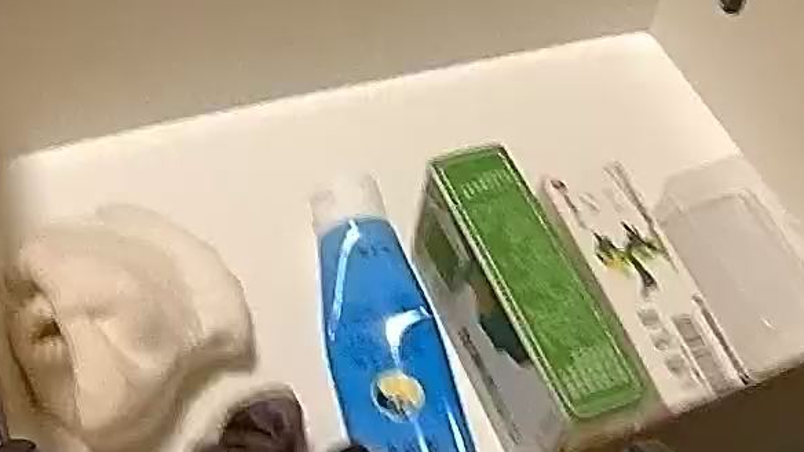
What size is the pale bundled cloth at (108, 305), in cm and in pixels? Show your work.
Real size ≈ 7.1 cm
Opposite edges: (44, 229), (180, 392)
Apparent size = √((180 - 44)² + (392 - 229)²) = 212 px
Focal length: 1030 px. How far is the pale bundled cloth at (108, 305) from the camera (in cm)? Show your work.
Depth = focal length · real size / apparent size = 1030 · 7.1 / 212 = 34.5 cm
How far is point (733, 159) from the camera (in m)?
0.46
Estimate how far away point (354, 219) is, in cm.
38.7
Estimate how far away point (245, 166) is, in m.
0.43
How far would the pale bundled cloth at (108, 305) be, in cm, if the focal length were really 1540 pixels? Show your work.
Depth = focal length · real size / apparent size = 1540 · 7.1 / 212 = 51.6 cm
